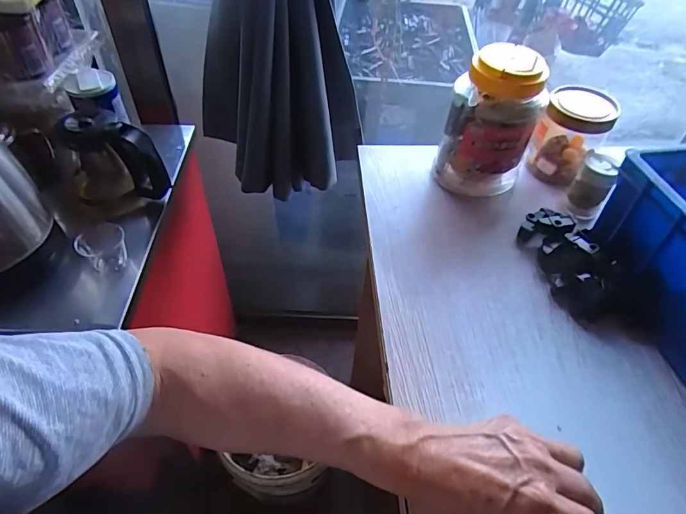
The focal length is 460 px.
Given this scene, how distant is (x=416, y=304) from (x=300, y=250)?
90.1cm

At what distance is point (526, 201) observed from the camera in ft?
2.02

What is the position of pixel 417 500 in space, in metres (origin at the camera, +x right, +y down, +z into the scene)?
(0.056, 0.181, 0.339)

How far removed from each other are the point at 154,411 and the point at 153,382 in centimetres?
2.7

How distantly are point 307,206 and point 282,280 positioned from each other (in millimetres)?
256

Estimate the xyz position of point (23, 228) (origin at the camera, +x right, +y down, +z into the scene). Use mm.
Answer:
(-366, -33, 522)

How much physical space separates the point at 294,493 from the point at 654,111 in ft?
7.84

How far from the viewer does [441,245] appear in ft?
1.83

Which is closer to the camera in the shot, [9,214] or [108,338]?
[108,338]

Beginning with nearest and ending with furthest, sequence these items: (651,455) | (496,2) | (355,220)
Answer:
(651,455) → (355,220) → (496,2)

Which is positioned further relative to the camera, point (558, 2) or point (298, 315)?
point (558, 2)

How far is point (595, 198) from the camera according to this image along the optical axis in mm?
568

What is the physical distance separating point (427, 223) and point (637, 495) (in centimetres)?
34.6

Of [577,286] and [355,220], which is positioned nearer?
[577,286]

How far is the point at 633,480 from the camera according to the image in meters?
0.38

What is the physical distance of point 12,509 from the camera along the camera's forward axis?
278 millimetres

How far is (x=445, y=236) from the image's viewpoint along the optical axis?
0.57m

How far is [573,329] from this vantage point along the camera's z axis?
1.557 feet

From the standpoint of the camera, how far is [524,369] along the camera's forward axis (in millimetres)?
445

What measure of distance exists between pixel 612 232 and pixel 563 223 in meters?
0.05

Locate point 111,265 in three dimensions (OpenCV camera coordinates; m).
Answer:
(-0.288, 0.011, 0.569)

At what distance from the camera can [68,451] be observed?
0.28 meters

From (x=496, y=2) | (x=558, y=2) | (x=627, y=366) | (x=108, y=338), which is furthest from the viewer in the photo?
(x=496, y=2)
